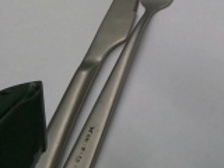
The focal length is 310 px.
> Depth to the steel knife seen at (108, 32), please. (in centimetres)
Roughly 19.7 centimetres.
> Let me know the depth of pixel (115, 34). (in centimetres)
I'd say 19.4 centimetres.
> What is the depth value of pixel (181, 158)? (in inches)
That's 5.5 inches.
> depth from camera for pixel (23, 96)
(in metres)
Roughly 0.082 metres.
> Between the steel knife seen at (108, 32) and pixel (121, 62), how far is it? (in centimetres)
They're about 2.9 centimetres apart.
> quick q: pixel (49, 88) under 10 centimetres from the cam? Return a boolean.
false
